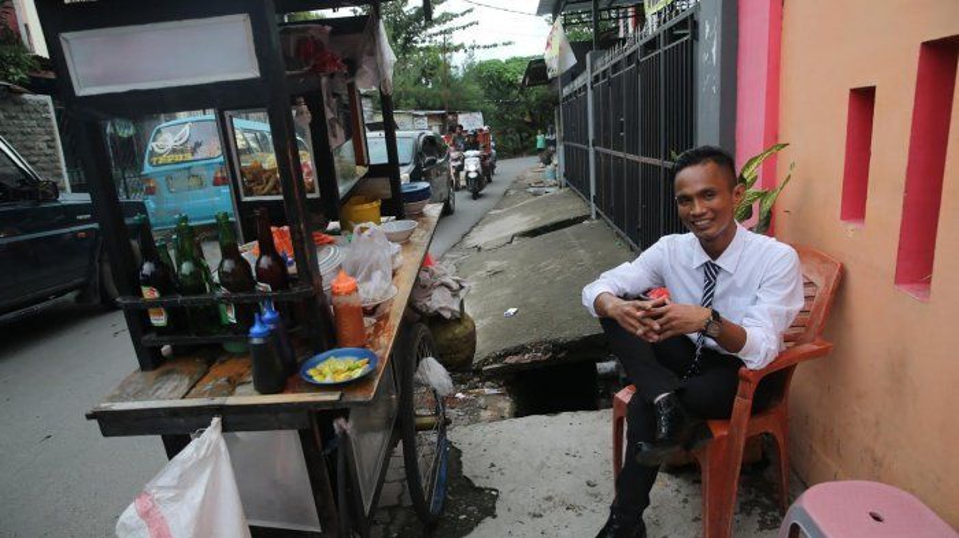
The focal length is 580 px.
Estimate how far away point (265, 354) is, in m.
1.785
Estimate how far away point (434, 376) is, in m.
3.031
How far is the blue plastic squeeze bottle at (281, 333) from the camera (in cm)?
183.6
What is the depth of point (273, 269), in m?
2.010
